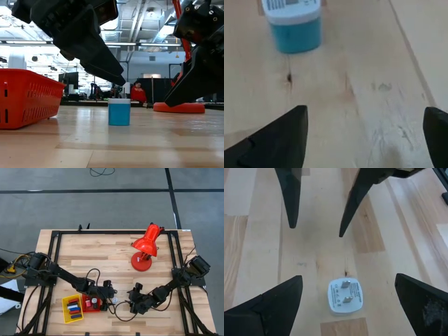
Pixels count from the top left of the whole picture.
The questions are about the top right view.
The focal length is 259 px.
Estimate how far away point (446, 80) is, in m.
0.153
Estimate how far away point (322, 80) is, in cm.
14.9
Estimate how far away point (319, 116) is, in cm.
13.9
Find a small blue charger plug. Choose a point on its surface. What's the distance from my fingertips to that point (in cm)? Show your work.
Where the fingertips would meet: pixel (368, 117), depth ≈ 10.9 cm
Small blue charger plug: pixel (293, 12), depth ≈ 12.9 cm
Forward = object depth − fingertip depth = 12.9 − 10.9 = 2.0 cm
Right of the fingertips ≈ -3.5 cm
Down from the fingertips ≈ -4.9 cm
Straight-line distance = √(forward² + right² + down²) = √(2.0² + (-3.5)² + (-4.9)²) = 6.3 cm
